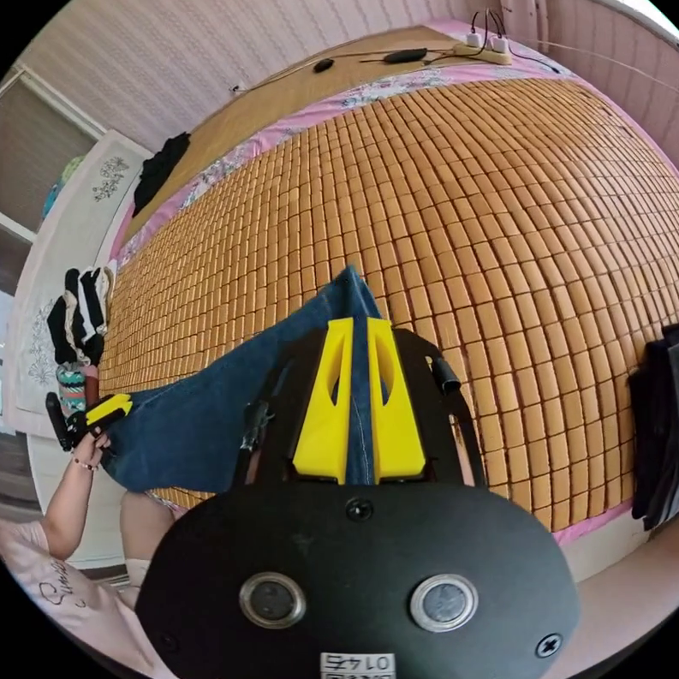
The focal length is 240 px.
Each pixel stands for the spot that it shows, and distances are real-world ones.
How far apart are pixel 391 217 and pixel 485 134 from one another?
0.263 metres

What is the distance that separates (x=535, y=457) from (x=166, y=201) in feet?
4.560

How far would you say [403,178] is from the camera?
1.086 ft

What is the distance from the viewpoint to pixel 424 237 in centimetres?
29.6

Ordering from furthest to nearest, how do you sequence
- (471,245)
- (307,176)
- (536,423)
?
(307,176), (471,245), (536,423)

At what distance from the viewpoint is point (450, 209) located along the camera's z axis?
0.939 feet

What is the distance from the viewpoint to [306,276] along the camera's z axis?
0.361m

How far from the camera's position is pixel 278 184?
459 mm

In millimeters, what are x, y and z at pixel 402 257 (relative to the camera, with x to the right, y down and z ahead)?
(83, -110, 305)

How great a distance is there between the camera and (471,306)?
0.829 feet

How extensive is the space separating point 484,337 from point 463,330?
2.5 centimetres

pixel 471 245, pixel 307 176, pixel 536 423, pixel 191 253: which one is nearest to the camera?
pixel 536 423

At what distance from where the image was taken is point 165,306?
1.816 ft

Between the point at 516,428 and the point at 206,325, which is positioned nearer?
the point at 516,428

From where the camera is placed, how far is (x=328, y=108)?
1.596 feet

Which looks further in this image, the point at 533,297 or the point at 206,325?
the point at 206,325

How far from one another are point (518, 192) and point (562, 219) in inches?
3.00

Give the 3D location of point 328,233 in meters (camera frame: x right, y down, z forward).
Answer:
(-0.020, -0.170, 0.365)

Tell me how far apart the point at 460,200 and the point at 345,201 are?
188 mm

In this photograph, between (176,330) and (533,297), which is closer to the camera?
(533,297)

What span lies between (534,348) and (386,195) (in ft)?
1.005

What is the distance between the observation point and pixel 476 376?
237 millimetres

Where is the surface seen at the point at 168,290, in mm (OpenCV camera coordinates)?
(-476, -125, 568)
